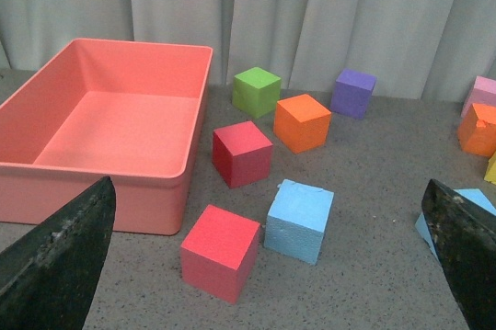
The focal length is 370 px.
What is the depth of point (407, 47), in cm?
67.0
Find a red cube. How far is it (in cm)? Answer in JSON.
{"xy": [219, 247], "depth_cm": 34.4}
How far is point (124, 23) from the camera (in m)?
0.709
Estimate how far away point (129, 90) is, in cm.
67.3
